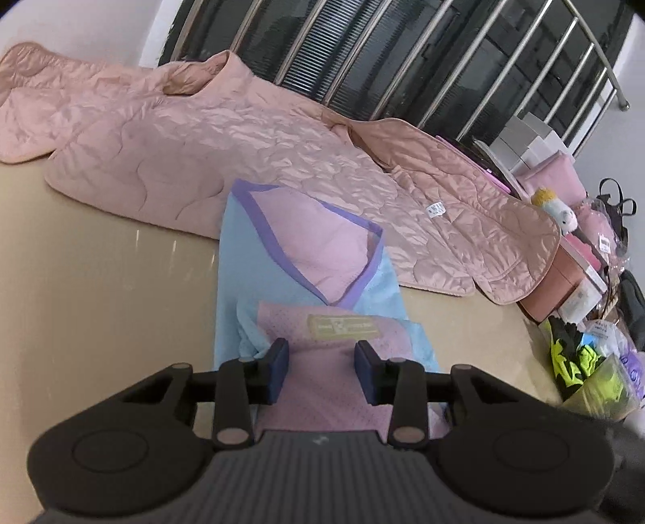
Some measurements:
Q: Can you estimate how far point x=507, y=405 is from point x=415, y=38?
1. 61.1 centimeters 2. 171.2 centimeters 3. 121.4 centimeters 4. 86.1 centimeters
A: 4. 86.1 centimeters
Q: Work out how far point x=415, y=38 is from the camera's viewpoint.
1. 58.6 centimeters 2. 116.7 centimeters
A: 1. 58.6 centimeters
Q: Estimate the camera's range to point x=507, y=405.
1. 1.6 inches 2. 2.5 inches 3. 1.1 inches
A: 2. 2.5 inches
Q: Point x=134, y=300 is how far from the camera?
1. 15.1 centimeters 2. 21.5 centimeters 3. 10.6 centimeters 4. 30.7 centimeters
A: 1. 15.1 centimeters
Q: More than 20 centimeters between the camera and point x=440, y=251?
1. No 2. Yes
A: 2. Yes
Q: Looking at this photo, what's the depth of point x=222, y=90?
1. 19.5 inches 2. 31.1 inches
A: 1. 19.5 inches
